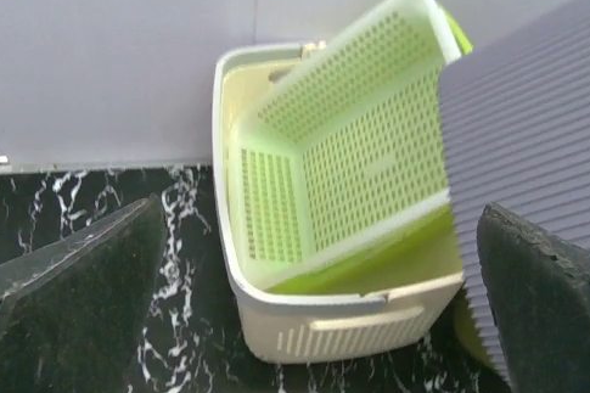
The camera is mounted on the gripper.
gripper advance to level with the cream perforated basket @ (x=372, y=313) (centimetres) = 11.8
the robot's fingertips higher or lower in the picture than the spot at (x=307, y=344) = higher
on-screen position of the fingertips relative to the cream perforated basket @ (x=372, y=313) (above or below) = above
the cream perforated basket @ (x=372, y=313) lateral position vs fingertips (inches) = right: 1.8
